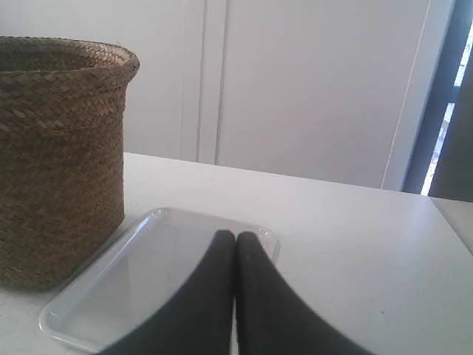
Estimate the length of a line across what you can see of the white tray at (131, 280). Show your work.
True size: about 28.2 cm
Opposite edges: (40, 325), (239, 222)
Size in pixels = sqrt((239 - 40)^2 + (325 - 222)^2) = 224 px
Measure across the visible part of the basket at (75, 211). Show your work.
True size: about 29.0 cm
Opposite edges: (69, 40), (69, 274)
Size in pixels = 274 - 40 = 234 px
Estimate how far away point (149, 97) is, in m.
1.14
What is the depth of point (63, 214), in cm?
38.1
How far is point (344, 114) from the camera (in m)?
1.04
